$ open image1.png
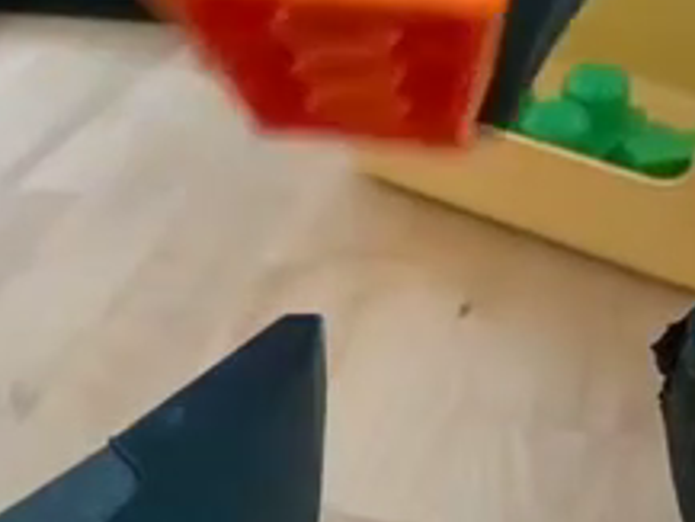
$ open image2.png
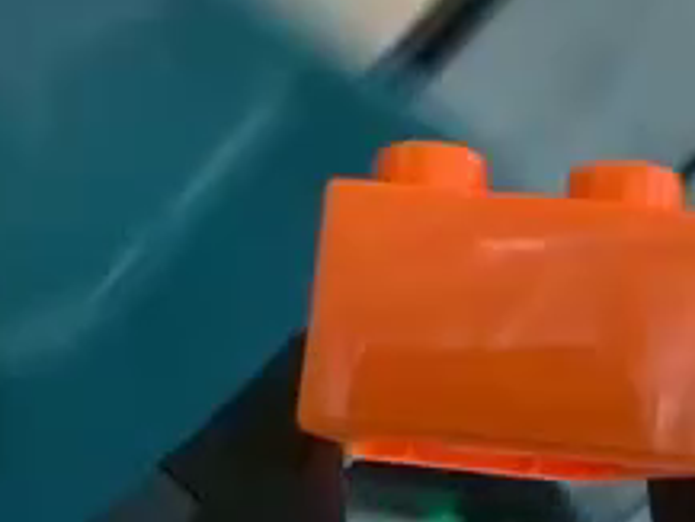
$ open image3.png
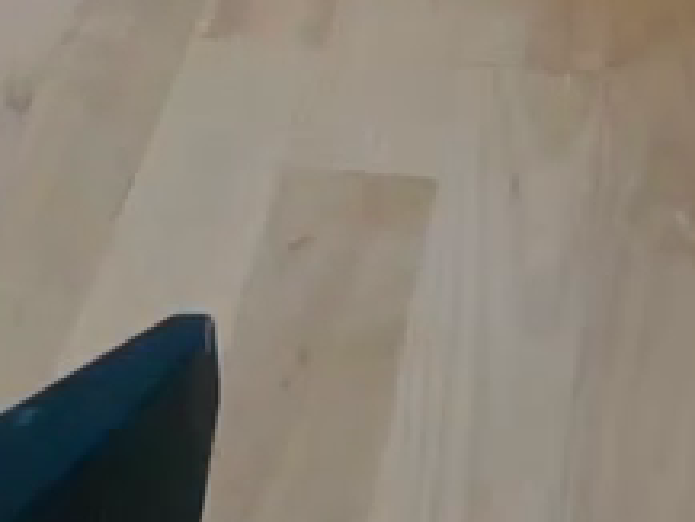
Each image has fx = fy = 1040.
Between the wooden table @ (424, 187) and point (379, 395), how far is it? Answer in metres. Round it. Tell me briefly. It's about 0.07 m.
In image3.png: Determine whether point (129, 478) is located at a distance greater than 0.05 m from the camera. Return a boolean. true
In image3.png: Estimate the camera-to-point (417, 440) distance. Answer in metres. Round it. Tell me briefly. 0.27 m.
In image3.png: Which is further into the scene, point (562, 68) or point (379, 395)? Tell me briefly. Point (562, 68).
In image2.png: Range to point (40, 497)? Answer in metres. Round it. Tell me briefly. I'd estimate 0.23 m.
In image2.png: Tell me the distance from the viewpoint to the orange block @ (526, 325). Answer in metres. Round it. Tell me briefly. The orange block @ (526, 325) sits about 0.07 m away.
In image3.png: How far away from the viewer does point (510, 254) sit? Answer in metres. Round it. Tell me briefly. Approximately 0.29 m.
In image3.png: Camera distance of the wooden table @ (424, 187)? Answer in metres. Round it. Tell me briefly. I'd say 0.31 m.
